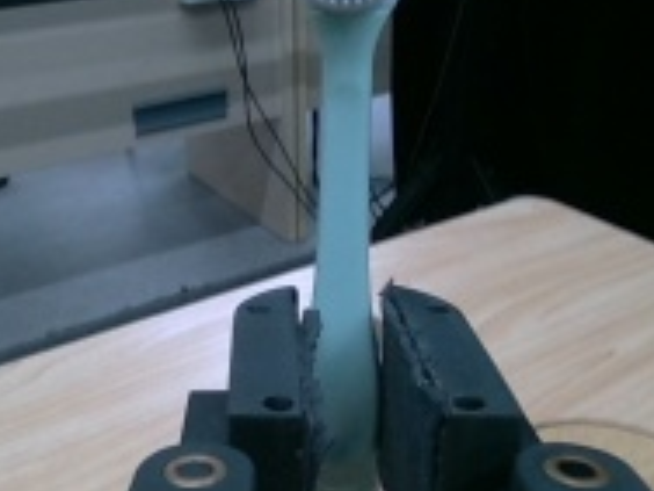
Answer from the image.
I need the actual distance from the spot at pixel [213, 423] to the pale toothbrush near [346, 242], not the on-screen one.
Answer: 28 millimeters
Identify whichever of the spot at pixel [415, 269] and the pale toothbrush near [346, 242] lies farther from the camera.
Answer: The spot at pixel [415, 269]
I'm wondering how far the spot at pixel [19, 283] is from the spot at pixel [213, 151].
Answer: 685 millimeters
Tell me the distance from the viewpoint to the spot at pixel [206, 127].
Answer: 1630 millimeters
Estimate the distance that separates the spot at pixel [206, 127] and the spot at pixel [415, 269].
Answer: 1176 millimeters
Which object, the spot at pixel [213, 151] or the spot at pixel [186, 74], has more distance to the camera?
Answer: The spot at pixel [213, 151]
